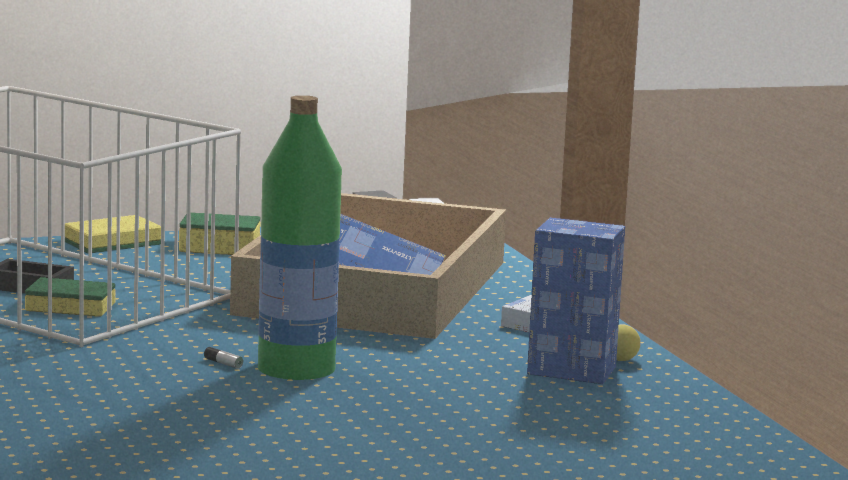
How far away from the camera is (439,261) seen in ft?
8.599

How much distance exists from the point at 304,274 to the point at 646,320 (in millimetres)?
2747

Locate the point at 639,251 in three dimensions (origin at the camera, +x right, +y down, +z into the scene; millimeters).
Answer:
(573, 31, 5626)

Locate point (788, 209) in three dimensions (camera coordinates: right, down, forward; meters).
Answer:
(1.064, -0.089, 6.180)

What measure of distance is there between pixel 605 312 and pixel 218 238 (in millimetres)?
696

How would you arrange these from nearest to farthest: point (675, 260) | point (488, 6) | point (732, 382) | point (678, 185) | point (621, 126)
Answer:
point (732, 382)
point (621, 126)
point (675, 260)
point (678, 185)
point (488, 6)

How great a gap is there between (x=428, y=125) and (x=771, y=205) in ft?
4.644

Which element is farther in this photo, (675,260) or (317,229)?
(675,260)

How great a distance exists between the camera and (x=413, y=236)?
290.1 cm

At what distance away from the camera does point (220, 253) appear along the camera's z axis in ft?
9.415

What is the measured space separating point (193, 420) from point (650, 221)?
3858mm

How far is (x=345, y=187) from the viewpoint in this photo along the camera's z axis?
3.398 m

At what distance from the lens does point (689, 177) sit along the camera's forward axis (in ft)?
21.481

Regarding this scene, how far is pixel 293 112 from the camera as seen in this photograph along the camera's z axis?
7.605 feet

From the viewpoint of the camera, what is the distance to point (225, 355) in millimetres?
2393

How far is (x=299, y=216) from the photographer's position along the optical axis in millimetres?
2313

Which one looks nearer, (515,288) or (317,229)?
(317,229)
